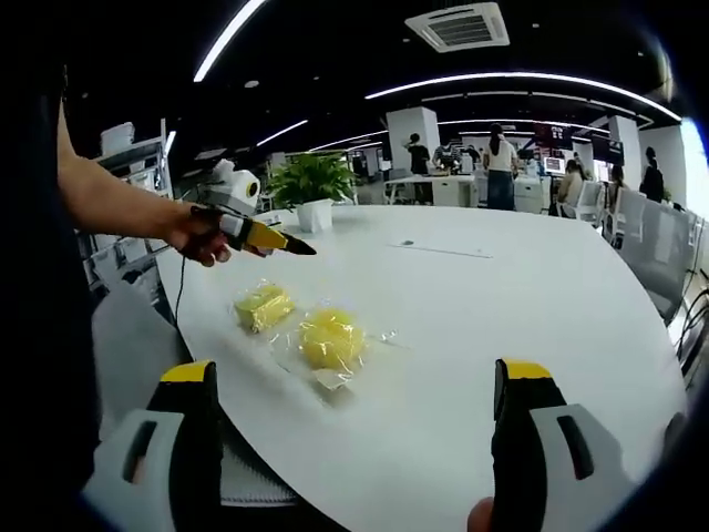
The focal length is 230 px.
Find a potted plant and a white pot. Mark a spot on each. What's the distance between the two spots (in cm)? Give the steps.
Potted plant: pixel (314, 182), depth ≈ 86.9 cm
White pot: pixel (316, 213), depth ≈ 92.6 cm
Offset across the image ≈ 11.5 cm
Depth offset = 92.6 - 86.9 = 5.7 cm
Distance = sqrt(offset across the image^2 + depth offset^2) = sqrt(11.5^2 + 5.7^2) = 12.8 cm
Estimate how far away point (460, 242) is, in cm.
64.9
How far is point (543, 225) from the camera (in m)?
0.74
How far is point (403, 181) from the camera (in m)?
3.54
